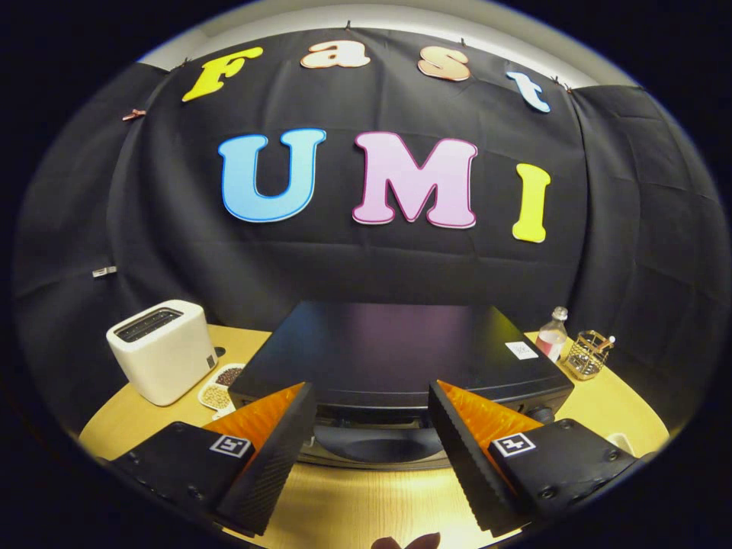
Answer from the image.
- So how far away from us is the bottle at (553, 334) in this picture? Answer in meters.
= 0.359
- As seen in the photo, which lies farther from the camera: the black toaster oven at (396, 354) or the point at (421, 293)?
= point at (421, 293)
- How much farther away does the point at (271, 142) sit than the point at (485, 451)? Answer in meters.
= 0.525
- how far away is the point at (409, 293) from the camera in this shot
Answer in meters.
= 0.725
- Which lies at a shorter distance from the camera: the point at (544, 254) or the point at (208, 341)?
= point at (208, 341)
